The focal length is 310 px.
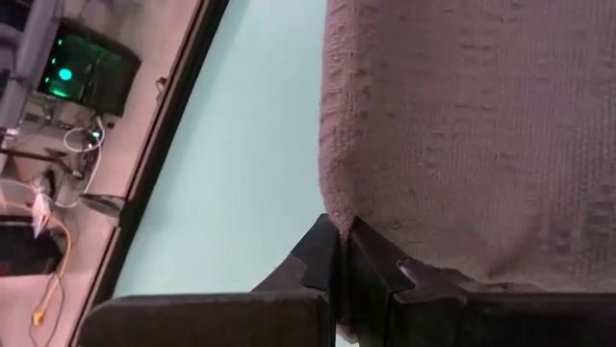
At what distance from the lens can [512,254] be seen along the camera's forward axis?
125 millimetres

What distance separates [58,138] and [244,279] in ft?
9.18

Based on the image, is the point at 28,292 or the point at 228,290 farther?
the point at 28,292

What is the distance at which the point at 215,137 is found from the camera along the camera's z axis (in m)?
0.26

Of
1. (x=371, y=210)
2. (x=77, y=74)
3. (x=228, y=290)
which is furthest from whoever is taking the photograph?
(x=77, y=74)

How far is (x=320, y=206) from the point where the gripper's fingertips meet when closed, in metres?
0.08

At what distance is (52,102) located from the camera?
7.087 ft

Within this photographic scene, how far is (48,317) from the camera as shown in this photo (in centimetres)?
244.6

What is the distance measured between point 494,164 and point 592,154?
0.113 ft

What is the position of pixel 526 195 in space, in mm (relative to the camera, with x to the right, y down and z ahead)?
(87, 8, 126)

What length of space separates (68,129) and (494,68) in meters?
2.90

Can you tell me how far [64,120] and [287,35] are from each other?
272.9 centimetres

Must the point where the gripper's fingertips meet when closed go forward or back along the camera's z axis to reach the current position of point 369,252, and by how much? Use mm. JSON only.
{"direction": "back", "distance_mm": 33}

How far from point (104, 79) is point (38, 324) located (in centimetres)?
205.9

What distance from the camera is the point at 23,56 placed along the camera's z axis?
188.7 centimetres

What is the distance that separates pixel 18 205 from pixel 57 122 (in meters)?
0.80

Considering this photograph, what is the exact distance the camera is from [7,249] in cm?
223.0

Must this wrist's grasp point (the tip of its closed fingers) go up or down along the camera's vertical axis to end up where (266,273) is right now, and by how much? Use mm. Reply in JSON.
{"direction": "down", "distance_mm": 43}

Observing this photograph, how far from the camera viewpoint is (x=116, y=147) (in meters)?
2.25

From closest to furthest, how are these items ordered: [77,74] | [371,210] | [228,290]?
[371,210] → [228,290] → [77,74]

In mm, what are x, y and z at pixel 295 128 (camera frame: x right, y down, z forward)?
(-11, -32, 212)

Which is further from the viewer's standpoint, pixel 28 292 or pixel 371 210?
pixel 28 292

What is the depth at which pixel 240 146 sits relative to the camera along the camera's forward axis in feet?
0.79

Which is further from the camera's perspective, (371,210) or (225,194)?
(225,194)

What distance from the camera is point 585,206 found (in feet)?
0.39

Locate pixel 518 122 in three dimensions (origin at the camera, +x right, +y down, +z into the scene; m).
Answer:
(0.088, -0.023, 0.130)

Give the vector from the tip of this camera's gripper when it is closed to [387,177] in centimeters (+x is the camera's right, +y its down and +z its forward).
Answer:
(1.9, -1.8, 1.1)
